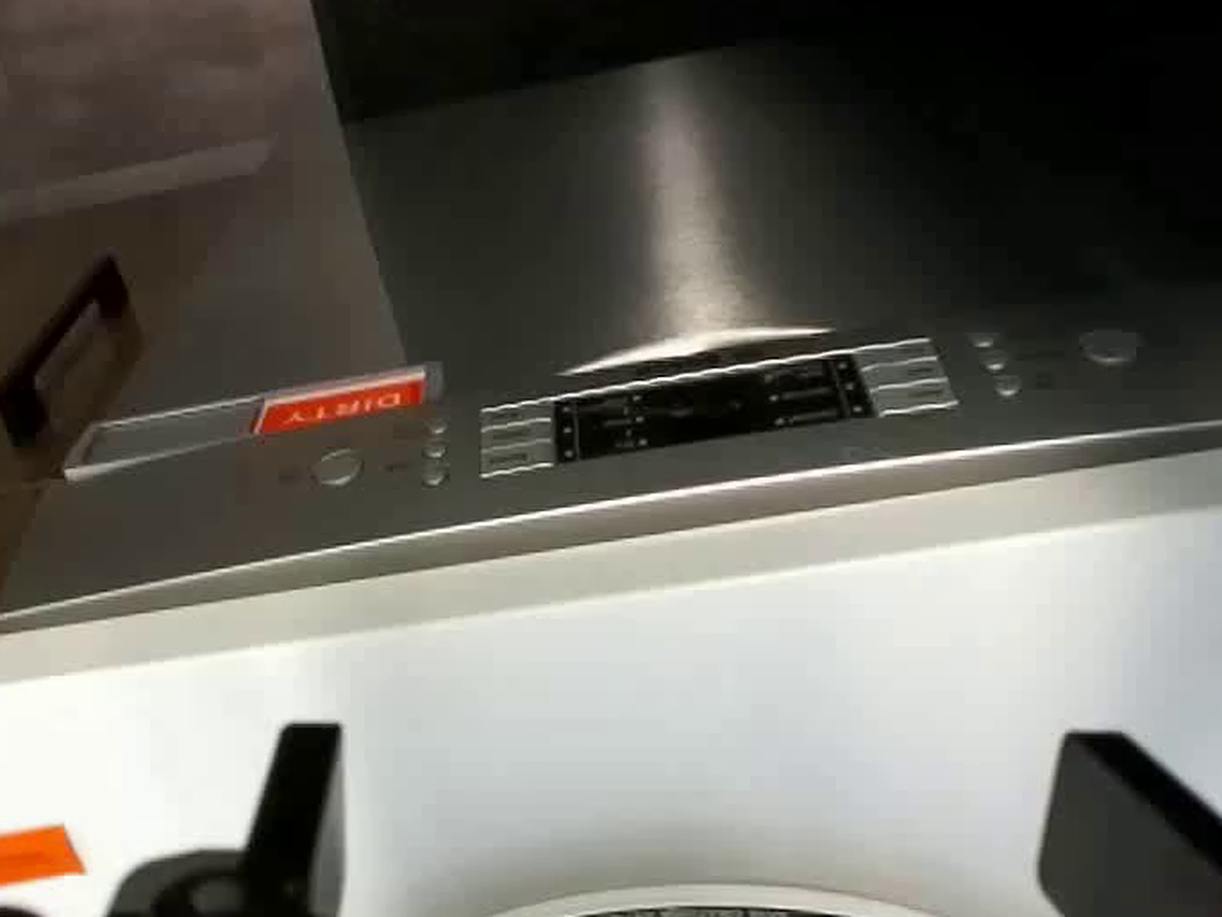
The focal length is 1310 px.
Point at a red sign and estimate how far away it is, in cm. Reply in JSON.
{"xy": [385, 394], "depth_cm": 60.1}
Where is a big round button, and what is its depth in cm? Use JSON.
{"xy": [336, 469], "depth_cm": 54.1}
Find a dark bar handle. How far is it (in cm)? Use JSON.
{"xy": [99, 290], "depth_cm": 84.9}
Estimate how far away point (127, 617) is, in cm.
50.7
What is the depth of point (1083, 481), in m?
0.45
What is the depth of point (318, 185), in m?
0.97
